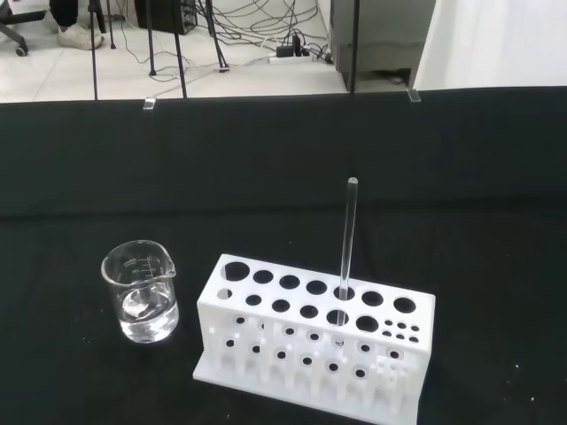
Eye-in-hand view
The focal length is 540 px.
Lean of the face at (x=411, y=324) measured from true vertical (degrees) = 87
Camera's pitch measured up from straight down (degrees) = 49
